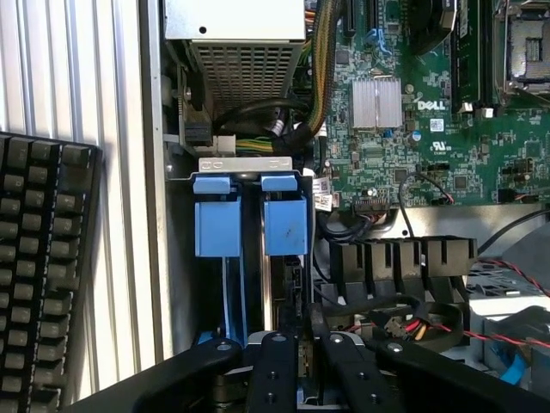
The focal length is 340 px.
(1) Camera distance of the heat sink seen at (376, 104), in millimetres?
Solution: Roughly 297mm
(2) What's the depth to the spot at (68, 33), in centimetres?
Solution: Roughly 30.5cm
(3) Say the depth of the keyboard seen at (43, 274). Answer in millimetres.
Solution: Roughly 285mm
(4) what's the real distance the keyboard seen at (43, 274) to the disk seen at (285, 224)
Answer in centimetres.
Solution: Roughly 24.0cm
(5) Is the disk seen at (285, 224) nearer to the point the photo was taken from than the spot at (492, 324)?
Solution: Yes
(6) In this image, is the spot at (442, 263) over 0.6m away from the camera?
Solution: No
